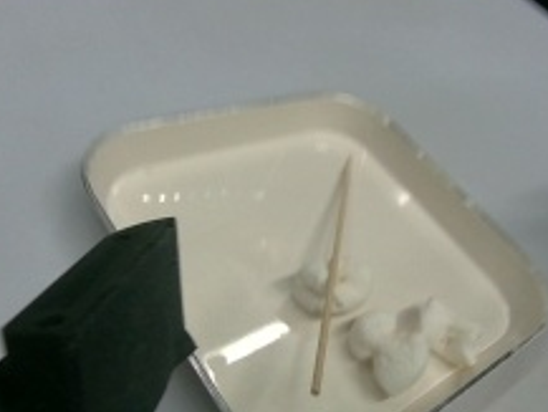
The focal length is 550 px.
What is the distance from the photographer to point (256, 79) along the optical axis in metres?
0.302

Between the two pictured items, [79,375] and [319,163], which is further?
[319,163]

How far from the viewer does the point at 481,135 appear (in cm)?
32.8

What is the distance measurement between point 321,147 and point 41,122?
0.123 metres

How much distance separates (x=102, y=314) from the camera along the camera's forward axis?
0.070 metres

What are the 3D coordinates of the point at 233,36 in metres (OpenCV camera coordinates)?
(-0.022, -0.098, 0.327)

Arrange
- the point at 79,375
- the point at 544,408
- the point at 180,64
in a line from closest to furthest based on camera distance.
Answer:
the point at 79,375, the point at 544,408, the point at 180,64

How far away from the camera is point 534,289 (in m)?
0.223

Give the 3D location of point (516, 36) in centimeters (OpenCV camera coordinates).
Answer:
(20.8, -14.5, 45.5)

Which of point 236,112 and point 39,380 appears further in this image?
point 236,112

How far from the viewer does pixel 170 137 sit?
23.3cm

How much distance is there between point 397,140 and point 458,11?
246 mm

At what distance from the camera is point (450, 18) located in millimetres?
439

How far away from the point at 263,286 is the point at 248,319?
0.053 ft

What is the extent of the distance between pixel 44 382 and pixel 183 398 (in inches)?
4.39

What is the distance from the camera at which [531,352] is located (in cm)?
21.6

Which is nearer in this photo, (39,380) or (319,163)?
(39,380)

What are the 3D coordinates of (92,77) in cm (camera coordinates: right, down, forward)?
(-8.3, -5.9, 26.8)

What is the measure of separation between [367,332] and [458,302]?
57 mm

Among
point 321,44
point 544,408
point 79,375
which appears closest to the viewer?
point 79,375

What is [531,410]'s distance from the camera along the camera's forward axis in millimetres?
196

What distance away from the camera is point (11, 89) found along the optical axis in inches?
9.77

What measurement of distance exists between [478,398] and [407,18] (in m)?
0.308
